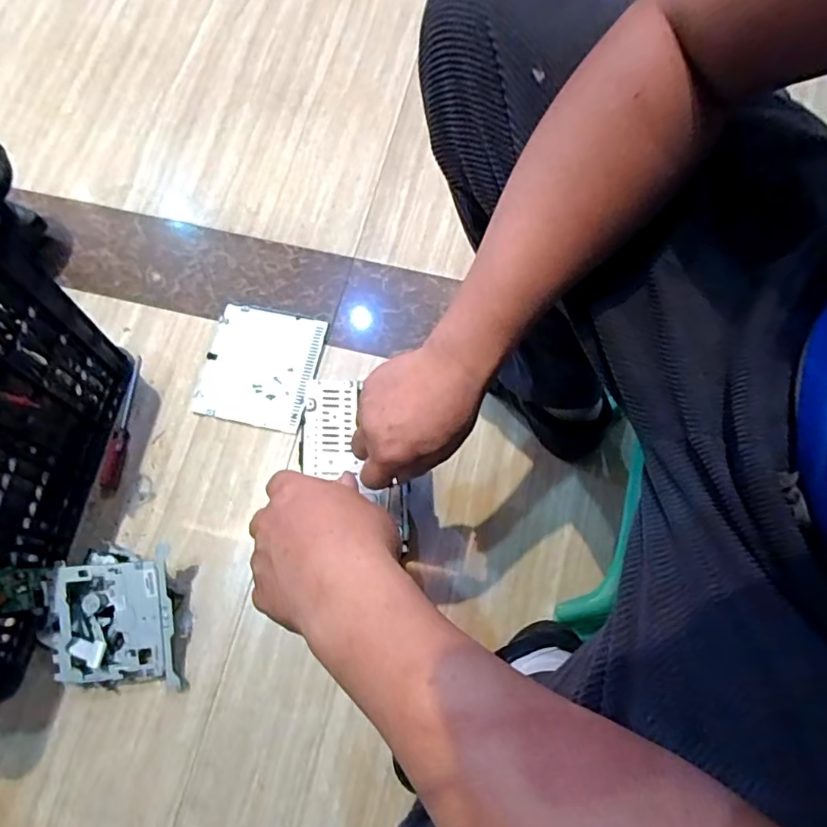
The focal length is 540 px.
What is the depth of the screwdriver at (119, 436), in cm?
75.4
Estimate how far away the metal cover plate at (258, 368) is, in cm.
77.5
